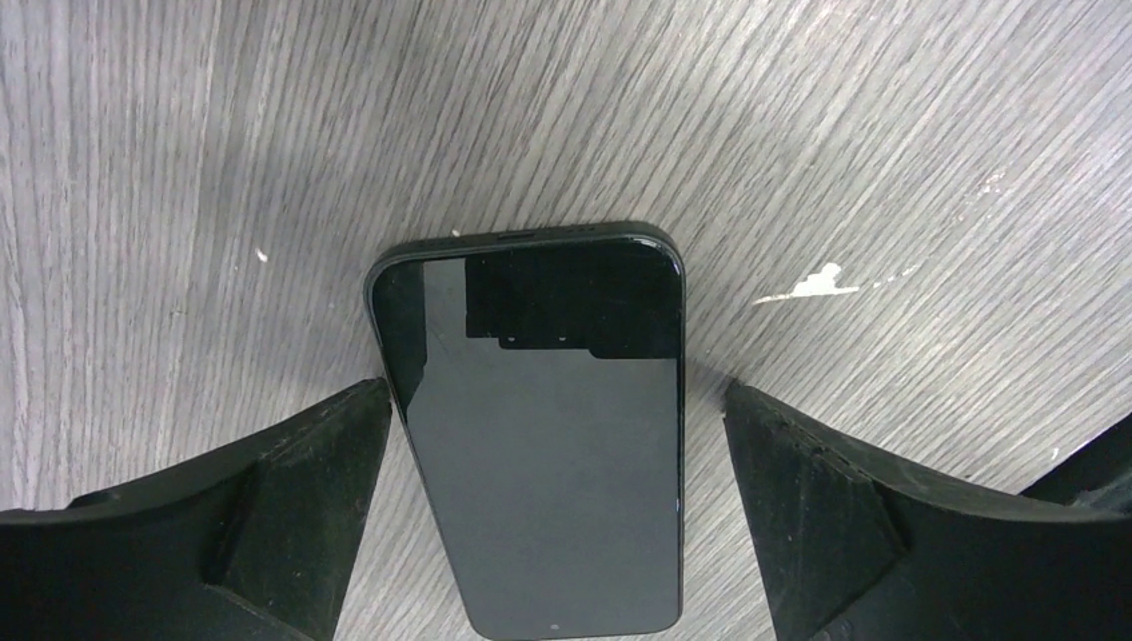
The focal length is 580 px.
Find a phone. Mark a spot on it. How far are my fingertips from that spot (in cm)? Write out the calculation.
Where the fingertips would meet: at (553, 393), depth ≈ 14.9 cm
Phone: at (529, 319), depth ≈ 13.3 cm
Ahead = object depth - fingertip depth = 13.3 - 14.9 = -1.6 cm
Right of the fingertips ≈ -0.5 cm
Down from the fingertips ≈ -1.9 cm
Total distance = √(ahead² + right² + down²) = √((-1.6)² + (-0.5)² + (-1.9)²) = 2.5 cm
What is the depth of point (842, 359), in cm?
14.5
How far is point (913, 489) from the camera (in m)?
0.078
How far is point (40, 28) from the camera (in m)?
0.106
